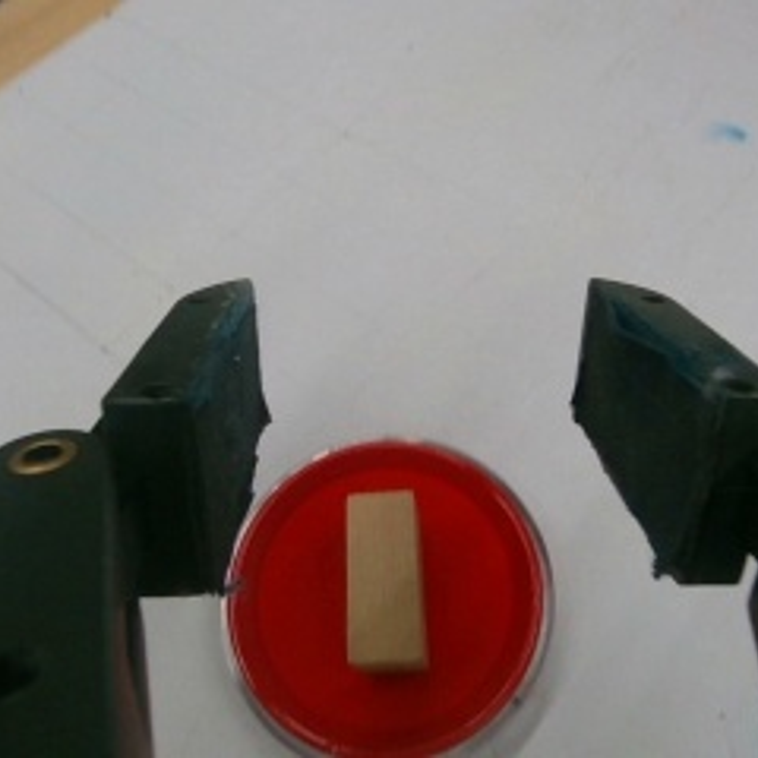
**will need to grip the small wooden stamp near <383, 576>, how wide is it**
0.015 m

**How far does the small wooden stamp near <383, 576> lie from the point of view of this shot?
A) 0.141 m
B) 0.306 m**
A

